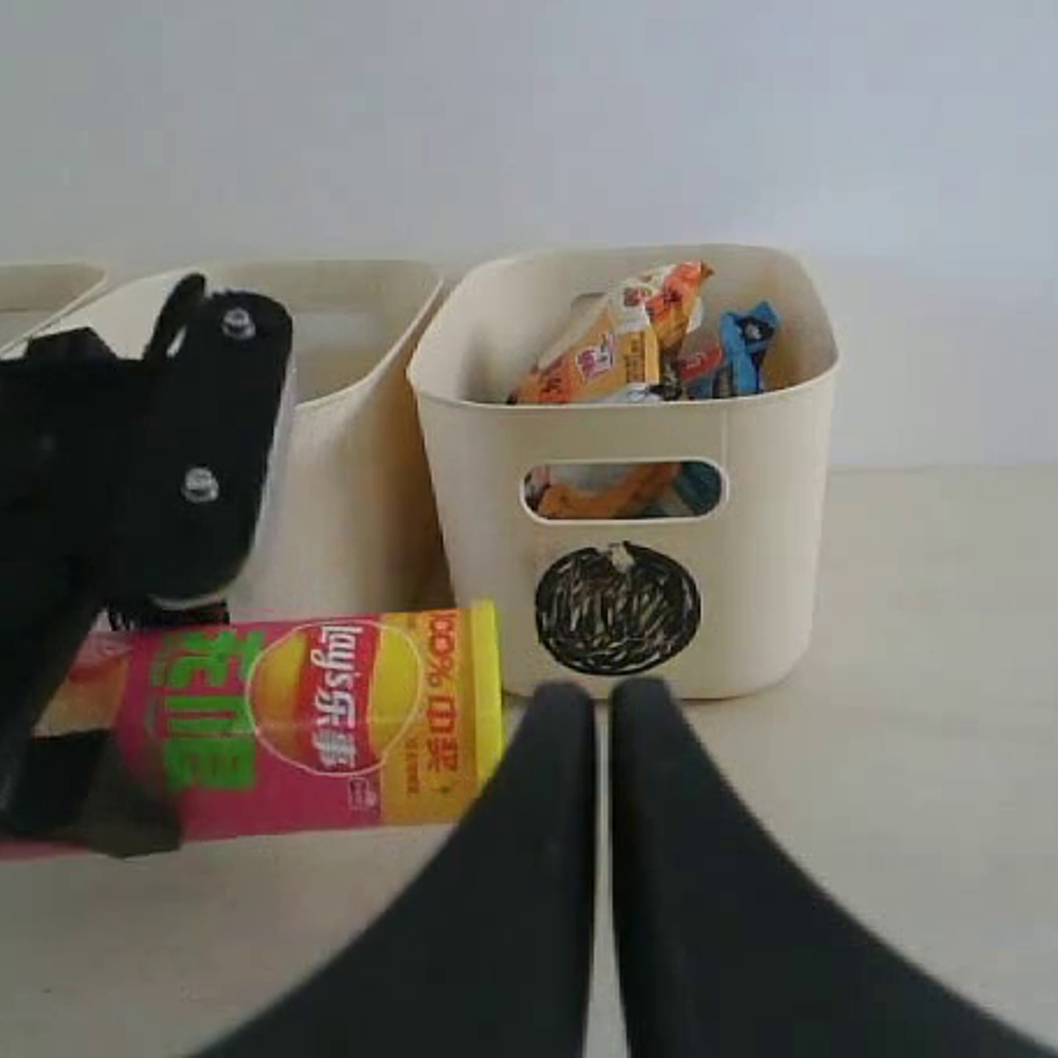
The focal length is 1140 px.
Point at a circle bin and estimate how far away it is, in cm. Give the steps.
Pixel: (725, 576)
Opposite edges: (432, 472), (824, 472)
Size in the image = 824 − 432 = 392 px
Real size ≈ 15.8 cm
Depth = focal length × real size / size in the image = 1140 × 15.8 / 392 = 45.9 cm
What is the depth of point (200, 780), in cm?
22.2
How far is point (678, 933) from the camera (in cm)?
7.2
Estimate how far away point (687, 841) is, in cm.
8.4
